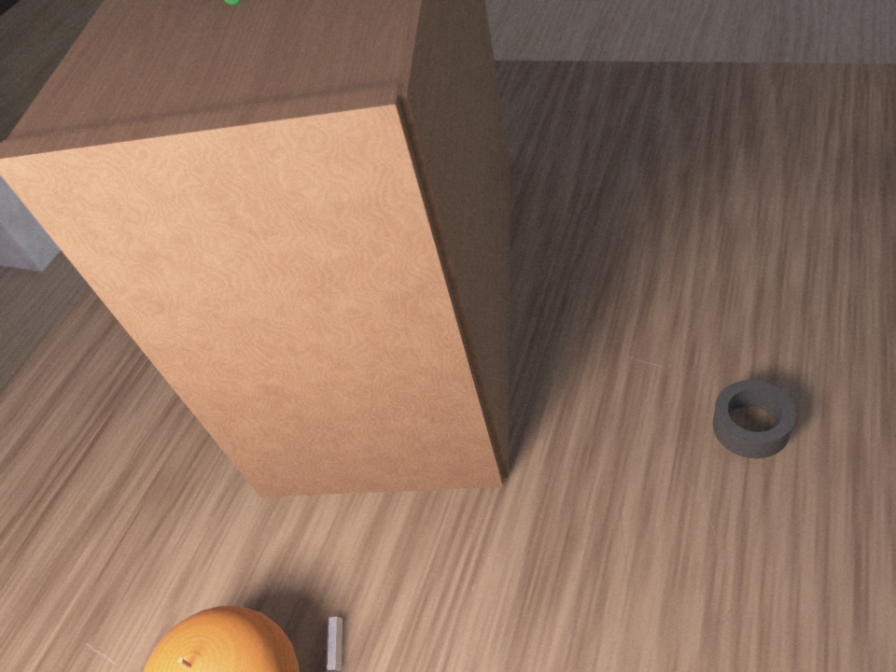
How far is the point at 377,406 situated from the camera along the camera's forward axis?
431 millimetres

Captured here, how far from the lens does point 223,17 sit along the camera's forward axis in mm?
352

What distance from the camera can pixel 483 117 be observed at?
52.3 centimetres

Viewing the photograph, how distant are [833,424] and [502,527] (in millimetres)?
221

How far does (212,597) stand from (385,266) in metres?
0.276

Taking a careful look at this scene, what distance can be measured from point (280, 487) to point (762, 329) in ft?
1.168

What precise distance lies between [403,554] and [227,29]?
31.9 centimetres

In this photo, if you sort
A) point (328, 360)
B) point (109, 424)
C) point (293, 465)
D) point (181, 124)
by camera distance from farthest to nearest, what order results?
point (109, 424), point (293, 465), point (328, 360), point (181, 124)

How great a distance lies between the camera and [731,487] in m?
0.467

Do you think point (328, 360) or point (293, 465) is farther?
point (293, 465)

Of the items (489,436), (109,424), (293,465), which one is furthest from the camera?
(109,424)

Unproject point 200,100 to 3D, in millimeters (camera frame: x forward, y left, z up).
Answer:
(307, 101, 96)

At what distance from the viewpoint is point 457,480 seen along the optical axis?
49.3 cm

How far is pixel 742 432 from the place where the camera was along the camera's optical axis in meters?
0.468

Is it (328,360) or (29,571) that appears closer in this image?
(328,360)

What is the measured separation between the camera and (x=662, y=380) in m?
0.526

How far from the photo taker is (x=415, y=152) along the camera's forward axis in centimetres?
30.1

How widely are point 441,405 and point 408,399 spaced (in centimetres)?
1.9

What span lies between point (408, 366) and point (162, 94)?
17.5 centimetres

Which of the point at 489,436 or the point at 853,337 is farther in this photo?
the point at 853,337

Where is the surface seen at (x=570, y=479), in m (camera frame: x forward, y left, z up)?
(0.491, -0.080, -0.093)

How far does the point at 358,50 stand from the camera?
0.307m

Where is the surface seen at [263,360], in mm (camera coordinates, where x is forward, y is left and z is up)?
(403, 99, -13)
